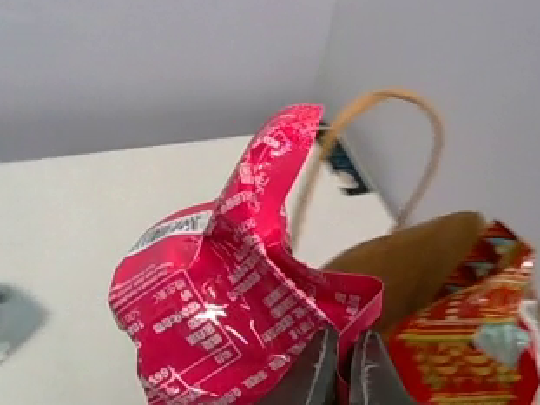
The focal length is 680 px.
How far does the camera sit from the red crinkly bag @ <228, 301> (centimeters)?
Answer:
14.9cm
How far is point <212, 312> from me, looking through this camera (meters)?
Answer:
0.148m
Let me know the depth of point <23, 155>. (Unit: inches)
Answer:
30.4in
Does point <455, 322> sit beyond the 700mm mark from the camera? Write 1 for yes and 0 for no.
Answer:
0
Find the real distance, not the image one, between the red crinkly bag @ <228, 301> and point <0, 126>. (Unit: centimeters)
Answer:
64.9cm
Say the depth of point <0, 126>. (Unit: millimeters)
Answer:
738mm
